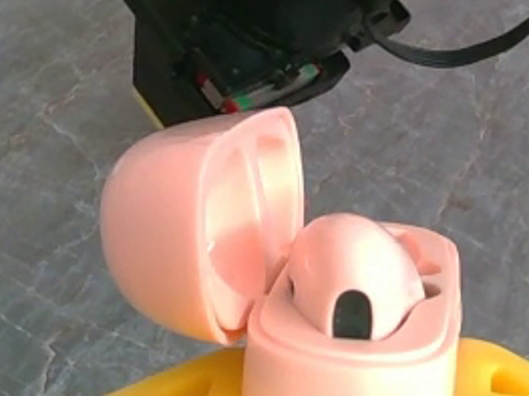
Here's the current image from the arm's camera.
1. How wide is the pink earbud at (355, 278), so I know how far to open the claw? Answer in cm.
1.2 centimetres
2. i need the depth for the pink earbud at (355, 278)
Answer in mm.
71 millimetres
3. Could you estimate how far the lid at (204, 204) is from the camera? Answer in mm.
71 millimetres
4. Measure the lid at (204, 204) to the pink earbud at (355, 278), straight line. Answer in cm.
1.5 centimetres
